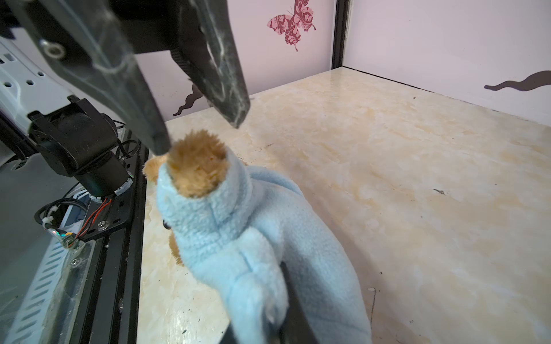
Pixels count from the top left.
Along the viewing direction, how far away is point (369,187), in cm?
Its depth is about 30.0 cm.
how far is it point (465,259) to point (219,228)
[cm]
About 28.0 cm.
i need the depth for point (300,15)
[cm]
Approximately 65.5 cm.
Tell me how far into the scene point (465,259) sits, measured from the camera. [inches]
Close to 8.3 in.
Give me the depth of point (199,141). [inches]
3.4 in from the camera.
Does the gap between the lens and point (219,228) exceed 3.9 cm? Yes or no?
Yes
